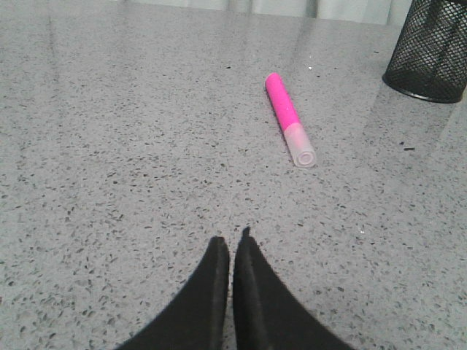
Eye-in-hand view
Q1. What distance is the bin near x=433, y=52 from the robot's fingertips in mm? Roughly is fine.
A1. Approximately 327 mm

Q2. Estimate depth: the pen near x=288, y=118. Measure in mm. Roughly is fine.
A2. Approximately 271 mm

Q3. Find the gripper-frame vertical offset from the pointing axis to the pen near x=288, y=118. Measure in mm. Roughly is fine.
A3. Up 7 mm

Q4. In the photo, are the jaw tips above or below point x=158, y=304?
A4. Above

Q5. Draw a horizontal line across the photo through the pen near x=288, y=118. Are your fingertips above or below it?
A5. Below

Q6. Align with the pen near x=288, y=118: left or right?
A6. Right

